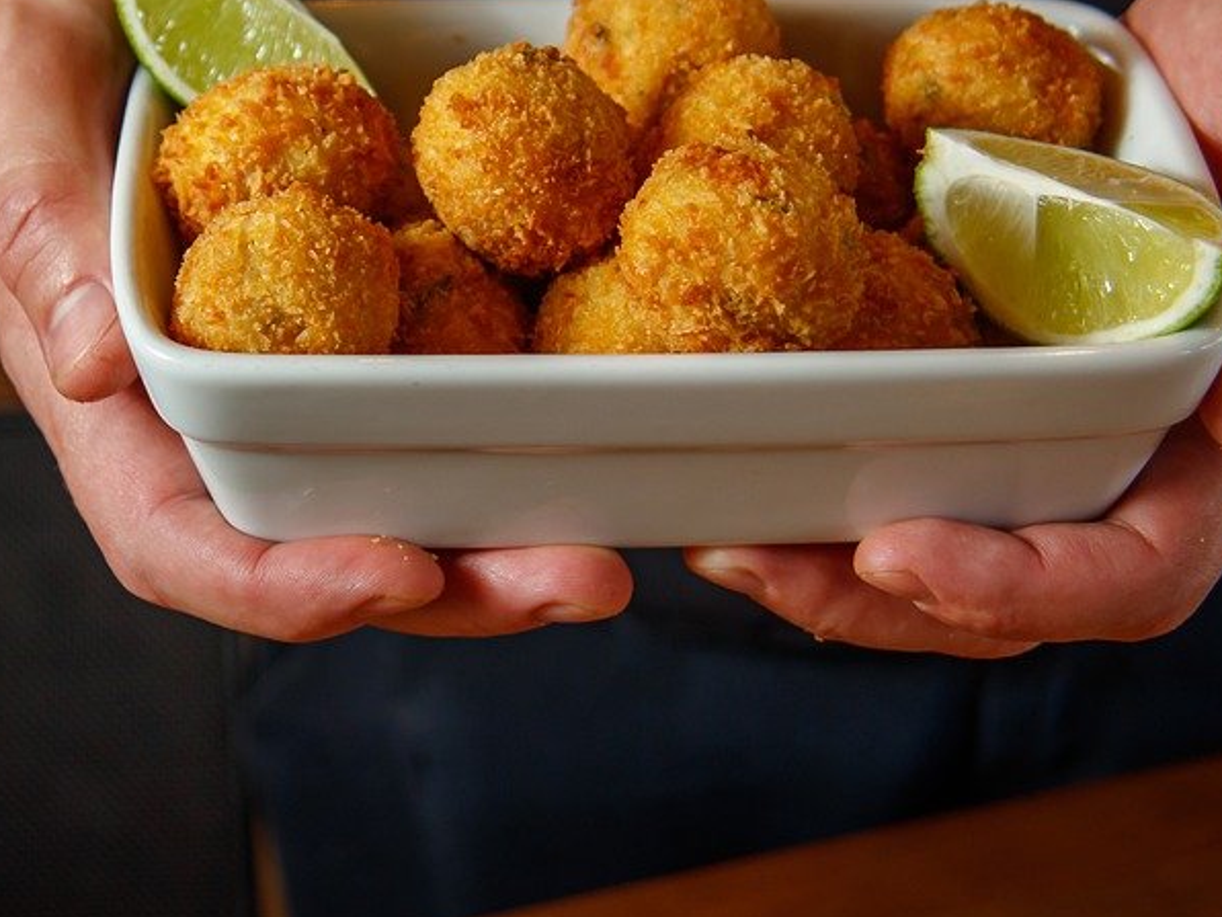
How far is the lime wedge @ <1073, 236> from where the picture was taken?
0.556 m
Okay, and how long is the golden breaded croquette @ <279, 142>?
0.049 m
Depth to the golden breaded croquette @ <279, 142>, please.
0.579 m
